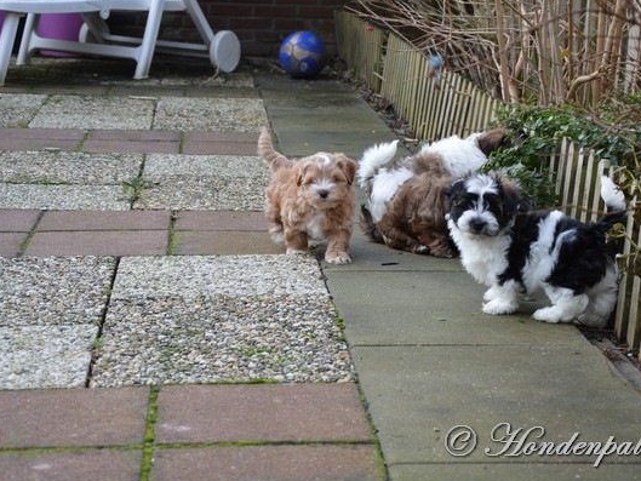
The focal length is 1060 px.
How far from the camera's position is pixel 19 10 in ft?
34.2

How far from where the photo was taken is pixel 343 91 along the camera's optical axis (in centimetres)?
1191

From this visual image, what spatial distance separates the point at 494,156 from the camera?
19.5 ft

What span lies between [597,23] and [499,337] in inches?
117

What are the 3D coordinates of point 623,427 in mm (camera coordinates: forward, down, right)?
(3709, 654, 1062)

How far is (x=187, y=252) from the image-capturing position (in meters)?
5.83

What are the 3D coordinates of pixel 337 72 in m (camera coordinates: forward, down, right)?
(13.25, -2.11, 0.21)

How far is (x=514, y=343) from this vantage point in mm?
4558

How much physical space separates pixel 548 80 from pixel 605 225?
2.59m

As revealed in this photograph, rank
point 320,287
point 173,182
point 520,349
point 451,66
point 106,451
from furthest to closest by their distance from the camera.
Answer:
point 451,66 > point 173,182 > point 320,287 > point 520,349 > point 106,451

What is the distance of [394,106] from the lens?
10629 millimetres

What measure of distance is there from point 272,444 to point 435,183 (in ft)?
9.25

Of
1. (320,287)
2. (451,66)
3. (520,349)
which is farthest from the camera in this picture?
(451,66)

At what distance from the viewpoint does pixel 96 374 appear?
4117 millimetres

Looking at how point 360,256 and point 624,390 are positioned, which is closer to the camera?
point 624,390

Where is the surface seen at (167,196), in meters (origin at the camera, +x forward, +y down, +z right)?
(7.09, -0.29, -1.02)

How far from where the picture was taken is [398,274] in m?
5.63

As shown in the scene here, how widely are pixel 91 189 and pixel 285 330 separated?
3.01 m

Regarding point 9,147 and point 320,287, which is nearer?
point 320,287

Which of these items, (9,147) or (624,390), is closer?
(624,390)

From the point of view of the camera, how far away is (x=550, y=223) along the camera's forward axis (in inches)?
188

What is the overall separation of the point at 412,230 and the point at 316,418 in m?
2.45

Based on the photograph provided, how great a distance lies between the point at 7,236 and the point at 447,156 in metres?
2.61
